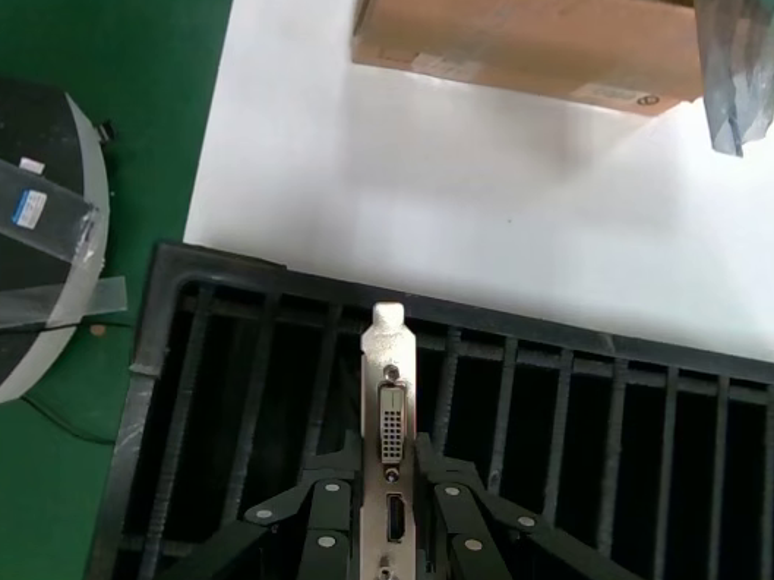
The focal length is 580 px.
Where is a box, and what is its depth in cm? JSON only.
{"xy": [514, 21], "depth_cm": 42.0}
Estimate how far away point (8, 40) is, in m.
1.157
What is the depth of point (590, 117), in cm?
55.2
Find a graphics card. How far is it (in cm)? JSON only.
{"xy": [389, 431], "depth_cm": 14.4}
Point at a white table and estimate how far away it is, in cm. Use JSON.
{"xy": [499, 205], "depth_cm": 52.4}
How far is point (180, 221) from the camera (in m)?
1.159
